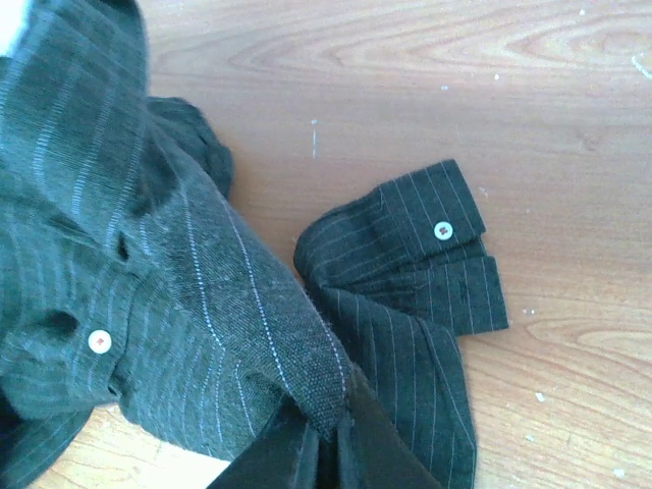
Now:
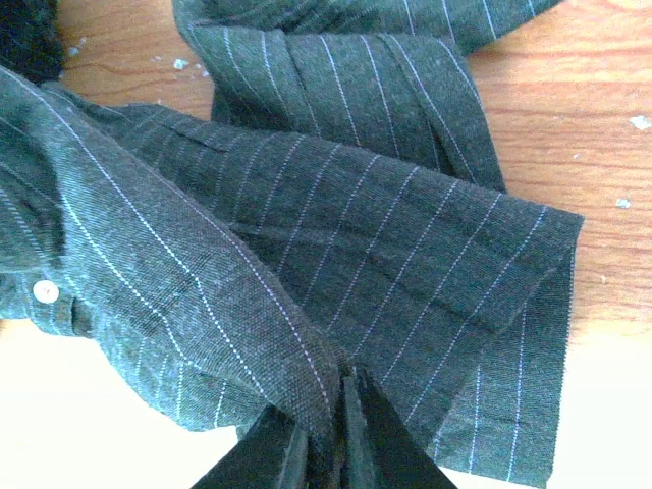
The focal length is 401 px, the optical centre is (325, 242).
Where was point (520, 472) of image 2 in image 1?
out of view
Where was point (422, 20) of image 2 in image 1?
[436, 310]
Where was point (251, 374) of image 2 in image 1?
moved
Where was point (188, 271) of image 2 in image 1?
moved
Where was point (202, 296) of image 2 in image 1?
moved
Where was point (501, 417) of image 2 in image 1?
out of view
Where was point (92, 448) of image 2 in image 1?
out of view
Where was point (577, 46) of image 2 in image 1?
[513, 348]
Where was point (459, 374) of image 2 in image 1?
out of view
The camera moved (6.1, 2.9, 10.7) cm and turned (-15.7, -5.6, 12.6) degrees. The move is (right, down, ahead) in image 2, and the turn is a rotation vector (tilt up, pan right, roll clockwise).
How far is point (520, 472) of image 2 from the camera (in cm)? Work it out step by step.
Same point in image 1: out of view, so can't triangulate
Depth by eye ≈ 12.6 cm
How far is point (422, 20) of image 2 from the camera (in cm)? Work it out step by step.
Same point in image 1: (436, 310)
Lens distortion: small
Corrected for the turn = (436, 310) rotated by (15.7, 5.6, -12.6) degrees = (480, 169)
Disparity in y = 169 − 20 = 149 px
Pixels from centre = 169 − 242 = -73 px
Depth = (focal length × move down − pixels from centre × move ahead) ÷ disparity = (401 × 2.9 − (-73) × 10.7) ÷ 149 = (1162.9 − (-781.1)) ÷ 149 = 1944 ÷ 149 = 13.0 cm
